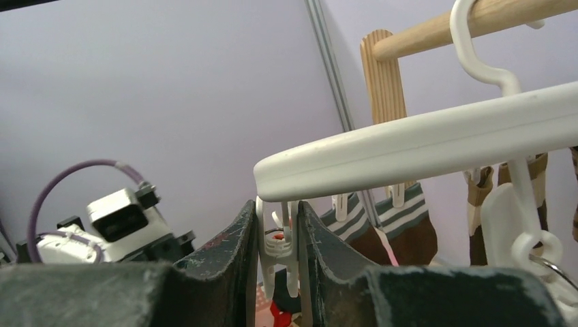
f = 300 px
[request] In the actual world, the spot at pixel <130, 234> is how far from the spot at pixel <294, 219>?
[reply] Roughly 22.2 cm.
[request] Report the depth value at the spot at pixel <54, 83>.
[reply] Roughly 75.3 cm.
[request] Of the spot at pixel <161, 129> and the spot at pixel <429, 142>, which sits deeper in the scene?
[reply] The spot at pixel <161, 129>.
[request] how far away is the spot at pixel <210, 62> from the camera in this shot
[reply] Roughly 84.7 cm.
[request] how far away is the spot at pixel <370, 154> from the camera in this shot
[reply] Roughly 10.6 cm.
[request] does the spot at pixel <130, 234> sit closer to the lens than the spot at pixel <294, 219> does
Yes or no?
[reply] No.
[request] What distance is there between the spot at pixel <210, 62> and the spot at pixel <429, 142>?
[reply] Roughly 84.5 cm.
